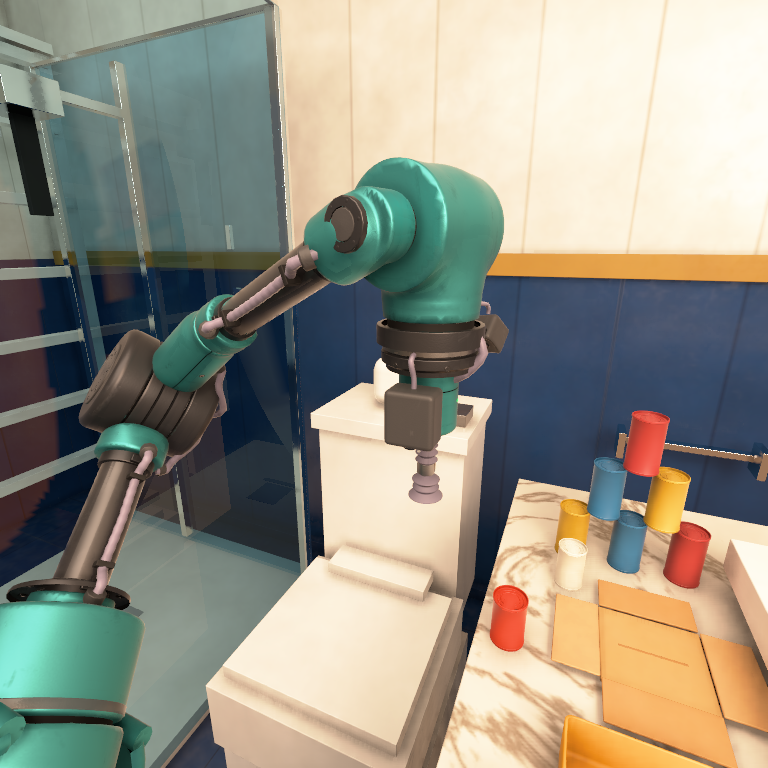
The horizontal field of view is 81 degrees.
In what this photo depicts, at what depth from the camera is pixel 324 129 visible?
5.111 ft

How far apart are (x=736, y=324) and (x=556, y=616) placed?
1.096 m

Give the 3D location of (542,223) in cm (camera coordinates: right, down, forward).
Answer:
(48.7, -49.4, 136.5)

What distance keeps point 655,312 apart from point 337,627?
1220 millimetres

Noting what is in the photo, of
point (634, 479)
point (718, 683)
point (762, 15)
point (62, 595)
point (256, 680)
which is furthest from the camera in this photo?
point (634, 479)

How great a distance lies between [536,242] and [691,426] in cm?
73.5

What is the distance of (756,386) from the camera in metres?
1.260

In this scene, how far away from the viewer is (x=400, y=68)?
55.38 inches

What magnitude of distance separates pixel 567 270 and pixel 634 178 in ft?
0.956

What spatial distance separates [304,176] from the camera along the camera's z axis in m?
1.635

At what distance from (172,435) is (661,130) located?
1429mm

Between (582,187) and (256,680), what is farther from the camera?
(582,187)

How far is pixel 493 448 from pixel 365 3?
1.523 meters

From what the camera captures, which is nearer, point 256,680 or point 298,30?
point 256,680

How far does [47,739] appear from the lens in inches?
8.98

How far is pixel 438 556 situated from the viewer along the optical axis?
3.612 feet

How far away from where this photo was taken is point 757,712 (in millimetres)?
479

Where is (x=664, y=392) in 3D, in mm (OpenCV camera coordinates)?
(857, 26, 1357)

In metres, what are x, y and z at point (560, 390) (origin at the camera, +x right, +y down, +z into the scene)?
(0.588, 0.022, 1.478)

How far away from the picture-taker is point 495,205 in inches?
10.20

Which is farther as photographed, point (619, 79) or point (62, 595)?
point (619, 79)

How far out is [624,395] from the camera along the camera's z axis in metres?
1.404

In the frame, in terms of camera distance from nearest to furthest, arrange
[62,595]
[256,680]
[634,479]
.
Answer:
[62,595] < [256,680] < [634,479]
